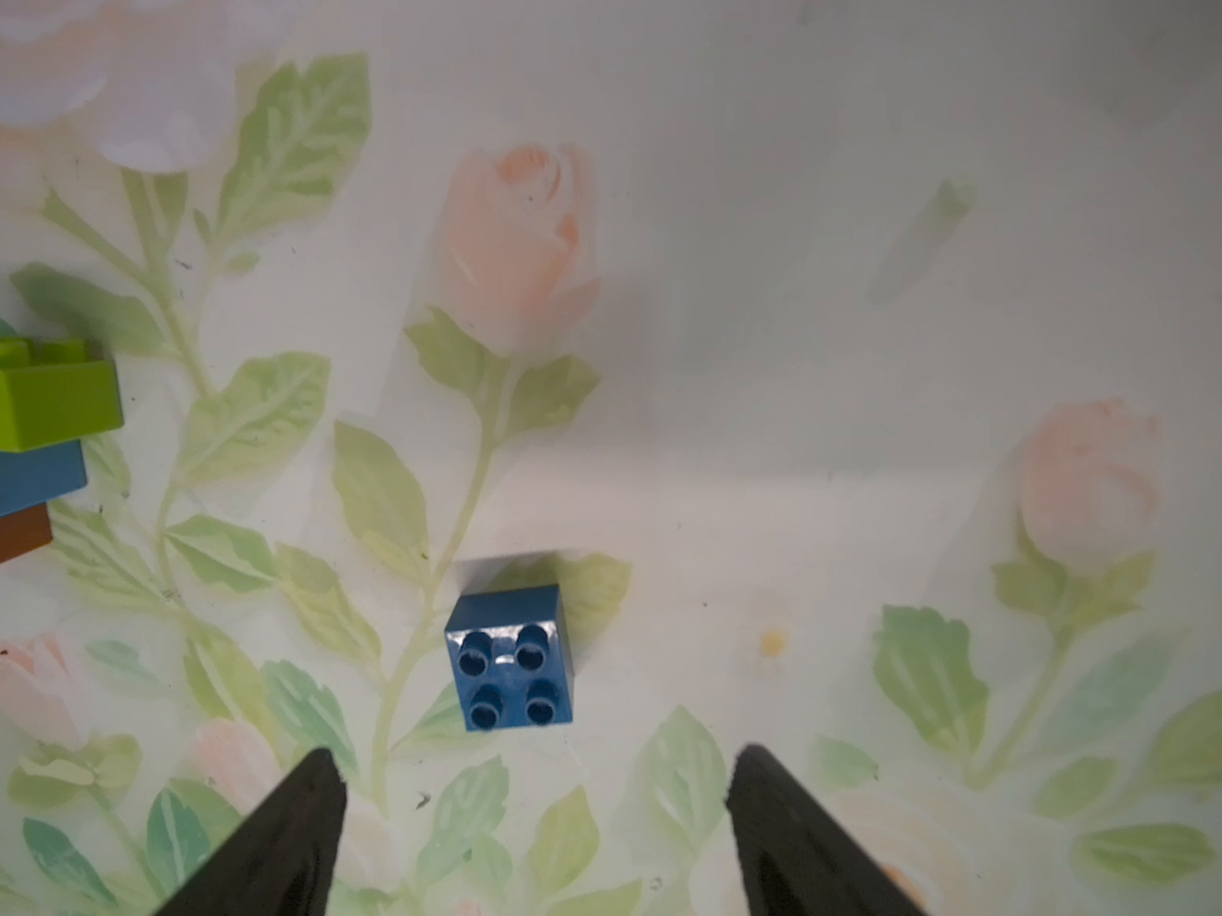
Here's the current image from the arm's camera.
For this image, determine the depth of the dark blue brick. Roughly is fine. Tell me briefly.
The depth is 6 inches.
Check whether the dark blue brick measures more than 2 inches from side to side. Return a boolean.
False
